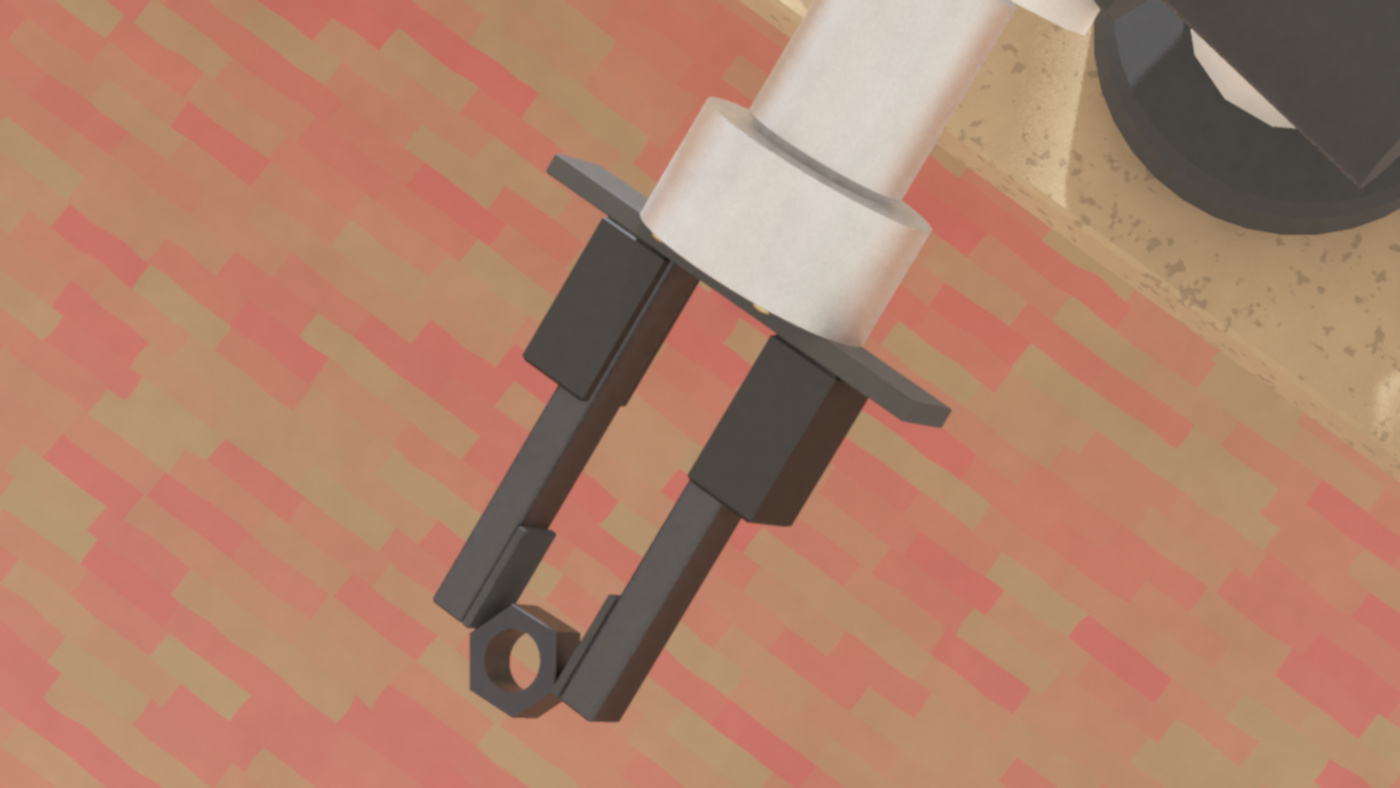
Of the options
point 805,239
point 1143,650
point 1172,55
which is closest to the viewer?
point 805,239

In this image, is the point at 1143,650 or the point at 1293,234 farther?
the point at 1143,650

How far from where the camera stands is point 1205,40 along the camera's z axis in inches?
51.09

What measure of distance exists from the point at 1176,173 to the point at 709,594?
82.0 cm

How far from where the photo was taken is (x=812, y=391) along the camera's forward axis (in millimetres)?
1017

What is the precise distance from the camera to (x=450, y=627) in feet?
7.05

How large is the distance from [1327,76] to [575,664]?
34.8 cm

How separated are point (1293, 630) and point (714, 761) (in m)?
0.31

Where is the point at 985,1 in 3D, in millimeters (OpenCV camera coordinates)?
(71, -97, 1007)

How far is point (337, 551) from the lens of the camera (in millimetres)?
2156

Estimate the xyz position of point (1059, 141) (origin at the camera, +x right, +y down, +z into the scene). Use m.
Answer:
(0.123, -0.087, 1.396)

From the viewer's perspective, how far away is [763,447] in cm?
102.1

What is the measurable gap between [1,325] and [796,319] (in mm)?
1233

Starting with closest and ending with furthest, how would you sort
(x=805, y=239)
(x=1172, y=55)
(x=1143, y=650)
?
(x=805, y=239)
(x=1172, y=55)
(x=1143, y=650)

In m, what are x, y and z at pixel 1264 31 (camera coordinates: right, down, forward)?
(0.174, -0.112, 1.256)

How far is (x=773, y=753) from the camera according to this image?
213.6 centimetres

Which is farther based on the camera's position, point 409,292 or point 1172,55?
point 409,292

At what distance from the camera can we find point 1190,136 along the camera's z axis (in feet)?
4.46

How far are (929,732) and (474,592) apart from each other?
1.10m

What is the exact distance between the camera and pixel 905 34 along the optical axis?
1004 mm

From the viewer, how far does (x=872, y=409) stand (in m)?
2.17

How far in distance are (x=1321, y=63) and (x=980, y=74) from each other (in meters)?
0.18

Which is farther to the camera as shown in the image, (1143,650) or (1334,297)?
(1143,650)
